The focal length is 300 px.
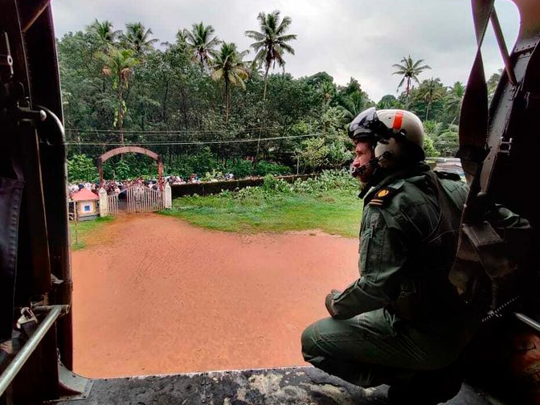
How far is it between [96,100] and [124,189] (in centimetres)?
975

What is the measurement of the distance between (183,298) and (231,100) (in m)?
18.4

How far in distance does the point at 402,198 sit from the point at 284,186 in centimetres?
1810

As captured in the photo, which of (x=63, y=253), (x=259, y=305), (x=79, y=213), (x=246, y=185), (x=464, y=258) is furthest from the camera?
(x=246, y=185)

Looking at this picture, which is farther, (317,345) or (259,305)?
(259,305)

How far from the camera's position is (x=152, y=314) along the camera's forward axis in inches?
288

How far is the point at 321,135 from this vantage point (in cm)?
2182

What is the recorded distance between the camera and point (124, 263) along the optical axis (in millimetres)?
9719

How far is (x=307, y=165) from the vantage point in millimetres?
21581

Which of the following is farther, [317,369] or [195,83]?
[195,83]

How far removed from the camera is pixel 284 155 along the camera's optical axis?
73.1 feet

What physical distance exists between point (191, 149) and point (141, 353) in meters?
16.9

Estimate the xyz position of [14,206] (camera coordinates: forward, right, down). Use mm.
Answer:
(1306, -1180, 21)

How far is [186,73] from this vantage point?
2126 centimetres

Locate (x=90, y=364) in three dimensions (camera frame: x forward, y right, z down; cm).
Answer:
(551, -337, 303)

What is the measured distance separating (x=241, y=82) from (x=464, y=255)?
22.7 meters

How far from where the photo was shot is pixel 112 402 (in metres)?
1.85

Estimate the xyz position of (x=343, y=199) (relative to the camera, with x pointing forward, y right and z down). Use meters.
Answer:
(18.87, 4.40, -0.19)

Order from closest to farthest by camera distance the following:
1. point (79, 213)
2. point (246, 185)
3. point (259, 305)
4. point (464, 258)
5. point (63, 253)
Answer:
point (464, 258) < point (63, 253) < point (259, 305) < point (79, 213) < point (246, 185)

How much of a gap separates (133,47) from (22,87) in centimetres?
2557

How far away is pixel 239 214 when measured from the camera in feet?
50.8

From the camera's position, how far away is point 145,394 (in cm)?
193
